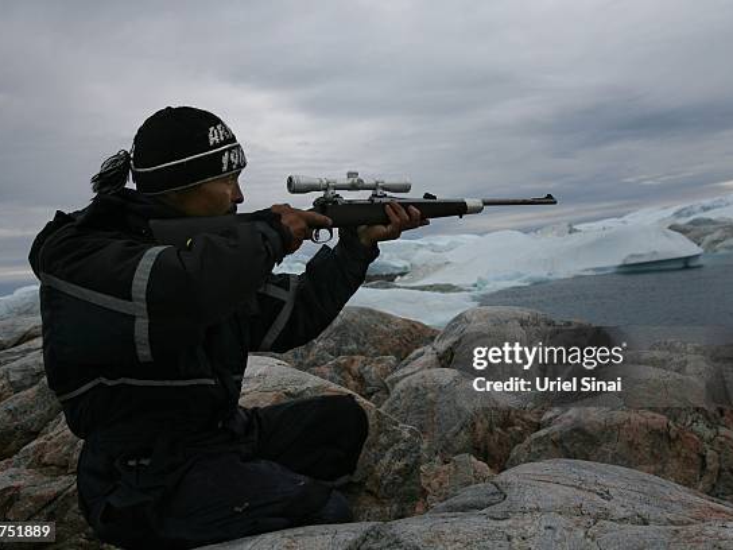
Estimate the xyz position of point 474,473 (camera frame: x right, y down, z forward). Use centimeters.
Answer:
(98, 180, 581)

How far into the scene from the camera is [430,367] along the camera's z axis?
1052cm

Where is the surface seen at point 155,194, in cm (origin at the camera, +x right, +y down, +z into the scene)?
(-105, -40, 323)

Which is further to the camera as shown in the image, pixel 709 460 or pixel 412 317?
pixel 412 317

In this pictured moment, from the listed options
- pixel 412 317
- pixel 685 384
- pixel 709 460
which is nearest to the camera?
pixel 709 460

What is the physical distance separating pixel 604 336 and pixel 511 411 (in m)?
3.93

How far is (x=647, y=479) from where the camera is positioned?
431 cm

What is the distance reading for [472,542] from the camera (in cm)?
294

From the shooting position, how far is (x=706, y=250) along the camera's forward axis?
7451 centimetres

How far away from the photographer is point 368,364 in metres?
10.9

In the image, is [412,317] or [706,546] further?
[412,317]

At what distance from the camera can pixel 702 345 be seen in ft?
35.5

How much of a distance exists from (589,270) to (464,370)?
47517 mm

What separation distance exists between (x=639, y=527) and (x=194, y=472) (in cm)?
218

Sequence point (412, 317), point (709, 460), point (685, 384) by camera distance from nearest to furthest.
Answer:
point (709, 460), point (685, 384), point (412, 317)

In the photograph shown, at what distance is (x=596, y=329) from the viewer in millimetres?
11965

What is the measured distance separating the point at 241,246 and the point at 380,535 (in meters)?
1.54

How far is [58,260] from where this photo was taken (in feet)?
9.24

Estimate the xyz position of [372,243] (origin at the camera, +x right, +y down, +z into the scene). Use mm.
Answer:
(40, -207, 4200)

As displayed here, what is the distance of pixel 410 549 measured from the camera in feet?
9.62

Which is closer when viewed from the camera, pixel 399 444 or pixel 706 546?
pixel 706 546

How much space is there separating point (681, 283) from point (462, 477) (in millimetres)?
52954

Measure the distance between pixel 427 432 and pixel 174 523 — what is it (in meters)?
5.53
